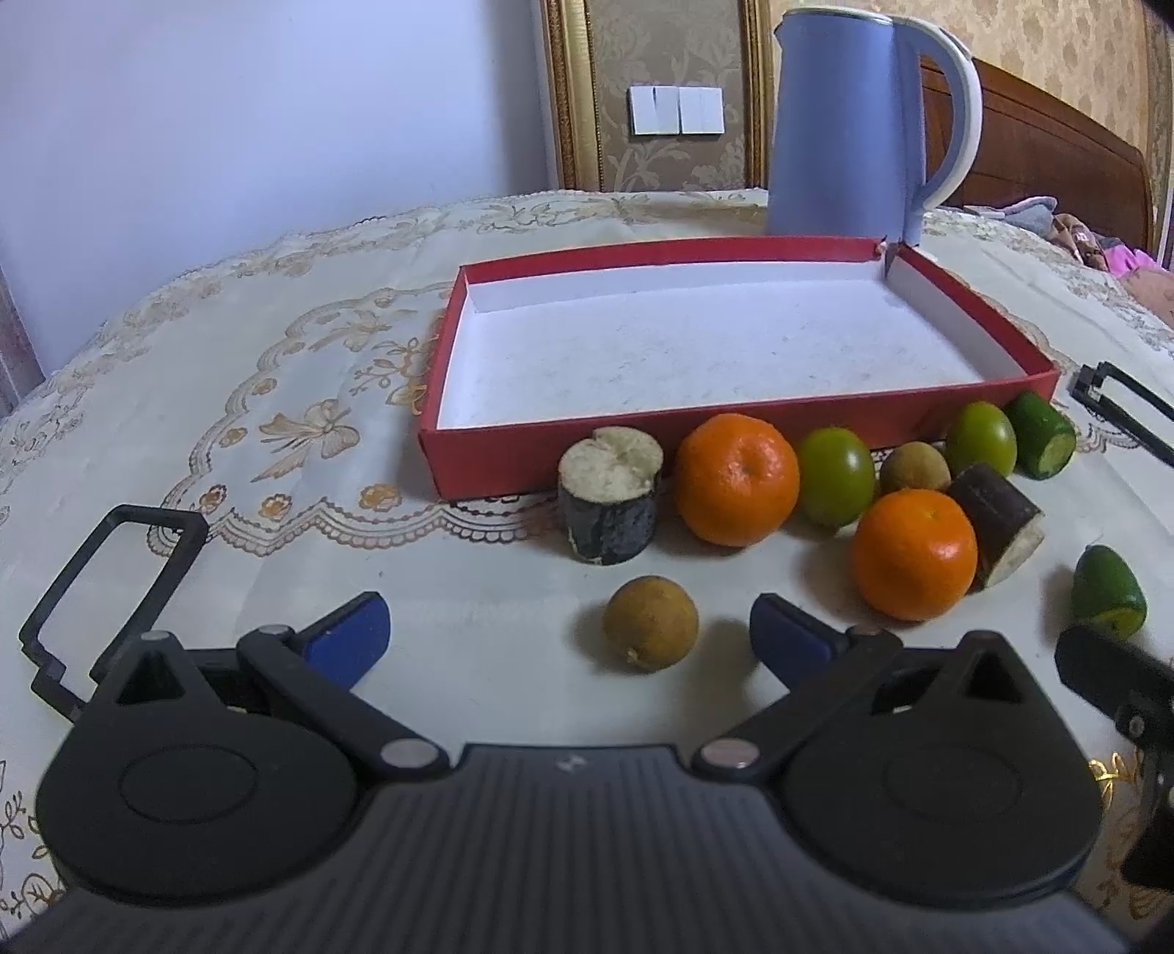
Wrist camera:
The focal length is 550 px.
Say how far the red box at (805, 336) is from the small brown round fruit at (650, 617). It's about 8.8 inches.
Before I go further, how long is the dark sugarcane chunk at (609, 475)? Roughly 1.9 inches.
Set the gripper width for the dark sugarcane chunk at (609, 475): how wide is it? Somewhere near 1.2 inches.
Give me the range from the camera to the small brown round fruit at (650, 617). Depth: 5.6 inches.
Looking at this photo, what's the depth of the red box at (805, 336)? I'd estimate 11.5 inches.
